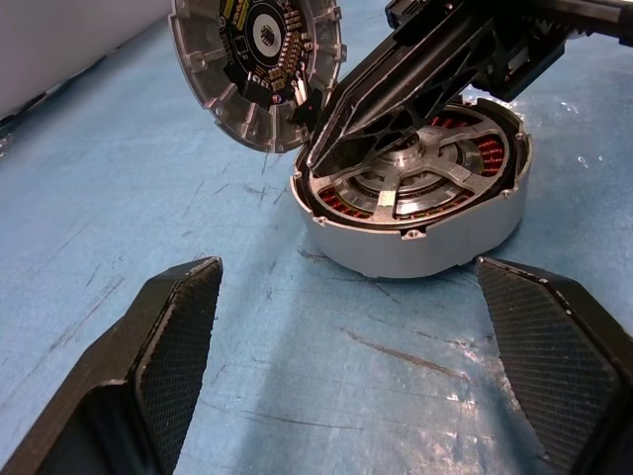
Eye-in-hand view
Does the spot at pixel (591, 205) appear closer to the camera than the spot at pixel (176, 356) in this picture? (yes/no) no
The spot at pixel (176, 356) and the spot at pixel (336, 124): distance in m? 0.101
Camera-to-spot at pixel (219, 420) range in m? 0.136
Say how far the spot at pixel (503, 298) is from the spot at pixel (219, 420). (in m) 0.103
